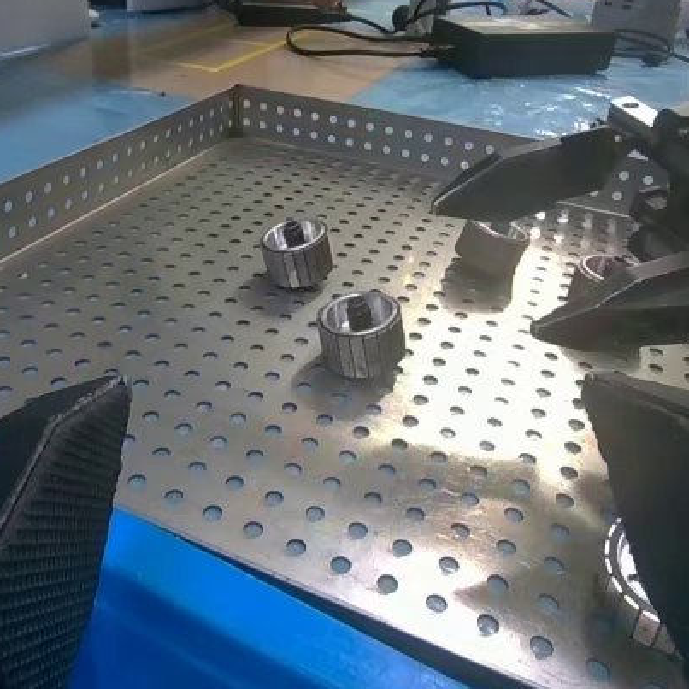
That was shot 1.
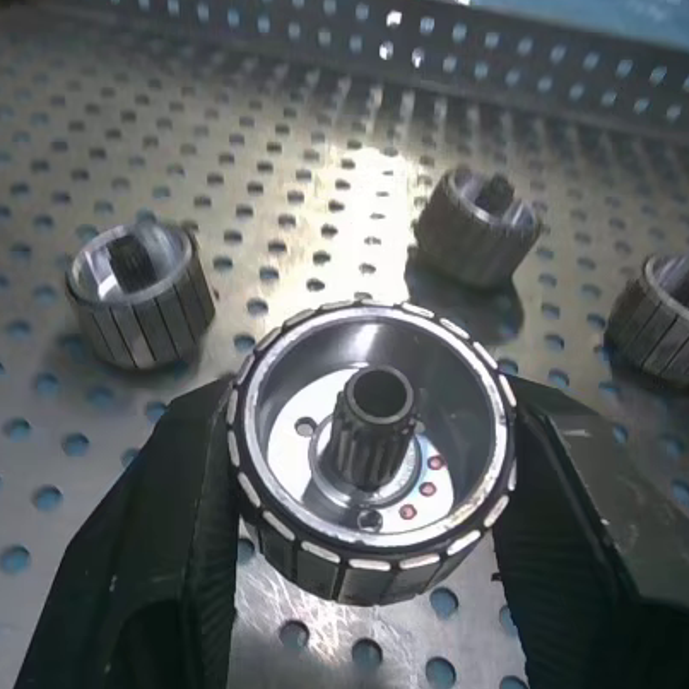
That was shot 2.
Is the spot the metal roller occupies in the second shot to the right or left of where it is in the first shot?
left
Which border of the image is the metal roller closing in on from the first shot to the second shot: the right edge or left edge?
left edge
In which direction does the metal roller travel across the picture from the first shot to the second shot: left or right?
left
